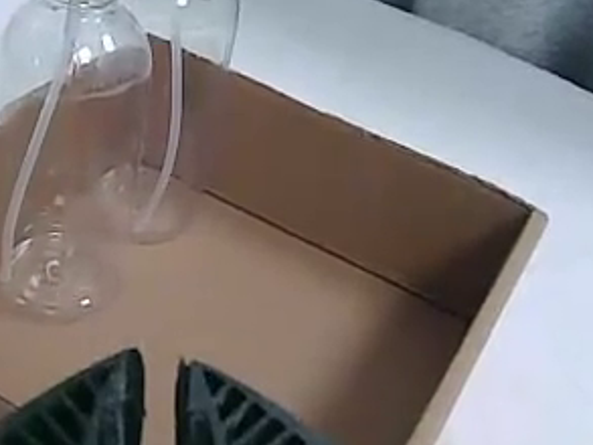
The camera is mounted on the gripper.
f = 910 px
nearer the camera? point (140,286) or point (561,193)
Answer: point (140,286)
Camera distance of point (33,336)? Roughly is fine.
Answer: 27 centimetres
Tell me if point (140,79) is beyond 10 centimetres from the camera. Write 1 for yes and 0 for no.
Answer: 1
